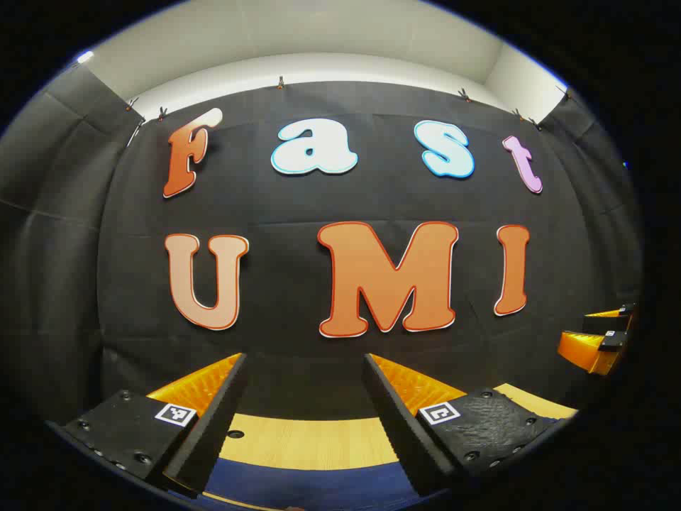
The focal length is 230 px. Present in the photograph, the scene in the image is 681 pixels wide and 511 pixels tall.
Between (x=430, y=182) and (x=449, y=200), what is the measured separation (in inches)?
3.05

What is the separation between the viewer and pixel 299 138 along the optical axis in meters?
0.589

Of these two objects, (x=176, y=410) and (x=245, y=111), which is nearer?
(x=176, y=410)

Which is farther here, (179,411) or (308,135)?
(308,135)

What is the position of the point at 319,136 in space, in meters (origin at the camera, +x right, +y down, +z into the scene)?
(-0.048, -0.405, 0.594)

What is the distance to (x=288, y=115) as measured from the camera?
606 mm

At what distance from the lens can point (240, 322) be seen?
52.2 centimetres

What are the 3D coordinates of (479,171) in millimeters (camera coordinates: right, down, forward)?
(459, -303, 585)

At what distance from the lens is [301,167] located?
577 mm

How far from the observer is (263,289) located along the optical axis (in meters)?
0.536

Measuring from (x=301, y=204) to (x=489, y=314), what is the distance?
0.651 m

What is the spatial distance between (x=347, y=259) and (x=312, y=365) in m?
0.327

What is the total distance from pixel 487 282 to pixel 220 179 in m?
0.843

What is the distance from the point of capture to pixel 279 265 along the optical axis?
544 mm

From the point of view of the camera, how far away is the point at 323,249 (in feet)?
1.810

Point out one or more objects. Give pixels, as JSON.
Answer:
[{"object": "light wooden bench", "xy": [304, 440]}, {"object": "dark blue denim jeans", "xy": [304, 487]}]

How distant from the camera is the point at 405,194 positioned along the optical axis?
1.893 feet
